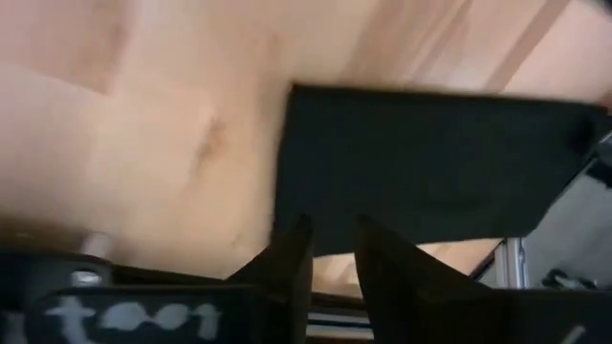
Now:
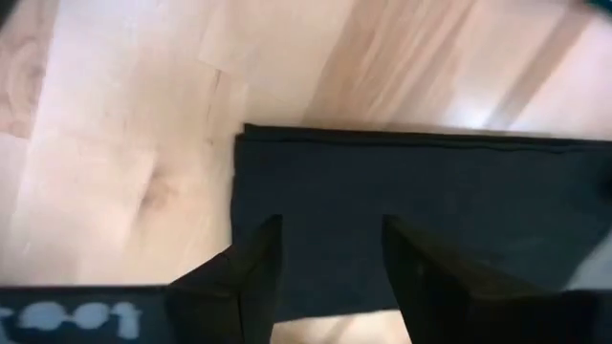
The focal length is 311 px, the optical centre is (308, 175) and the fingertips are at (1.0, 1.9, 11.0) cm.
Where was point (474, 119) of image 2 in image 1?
[476, 81]
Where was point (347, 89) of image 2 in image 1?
[377, 54]
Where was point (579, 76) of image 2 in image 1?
[561, 45]
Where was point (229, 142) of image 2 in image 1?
[278, 99]
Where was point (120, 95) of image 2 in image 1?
[191, 56]
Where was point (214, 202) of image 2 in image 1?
[263, 151]
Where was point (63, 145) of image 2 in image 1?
[139, 102]
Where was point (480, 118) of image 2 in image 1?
[481, 80]
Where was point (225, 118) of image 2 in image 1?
[276, 77]
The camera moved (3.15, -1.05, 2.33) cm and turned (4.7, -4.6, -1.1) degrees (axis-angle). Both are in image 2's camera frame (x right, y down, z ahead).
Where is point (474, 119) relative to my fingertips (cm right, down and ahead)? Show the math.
Match in image 1: (476, 81)
Lens distortion: small
Corrected for the turn = (476, 81) rotated by (-4.7, 4.6, 1.1) degrees = (507, 108)
Disparity in x = 507 − 474 = 33 px
Pixels from centre = 507 − 308 = 199 px
Depth = (focal length × move right − pixels from centre × move ahead) / disparity = (311 × 3.15 − 199 × 2.33) / 33 = (979.65 − 463.67) / 33 = 515.98 / 33 = 15.6 cm
Right of the camera = (x − centre x) × depth / focal length = (474 − 308) × 15.6 / 311 = 8.3 cm
Down from the camera = (y − centre y) × depth / focal length = (119 − 175) × 15.6 / 311 = -2.8 cm
From the fingertips = (right, down, depth) − fingertips = (8.3, -2.8, 15.6) − (1.0, 1.9, 11.0) = (7.3, -4.7, 4.6) cm
Would the fingertips close on that exact spot? no
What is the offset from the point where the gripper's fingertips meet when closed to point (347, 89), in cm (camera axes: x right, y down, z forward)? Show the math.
Match in image 1: (377, 54)
Lens distortion: small
Corrected for the turn = (377, 54) rotated by (-4.7, 4.6, 1.1) degrees = (403, 82)
Disparity in x = 403 − 347 = 56 px
Pixels from centre = 403 − 308 = 95 px
Depth = (focal length × move right − pixels from centre × move ahead) / disparity = (311 × 3.15 − 95 × 2.33) / 56 = (979.65 − 221.35) / 56 = 758.3 / 56 = 13.5 cm
Right of the camera = (x − centre x) × depth / focal length = (347 − 308) × 13.5 / 311 = 1.7 cm
Down from the camera = (y − centre y) × depth / focal length = (89 − 175) × 13.5 / 311 = -3.7 cm
From the fingertips = (right, down, depth) − fingertips = (1.7, -3.7, 13.5) − (1.0, 1.9, 11.0) = (0.7, -5.6, 2.5) cm
Would the fingertips close on that exact spot? no
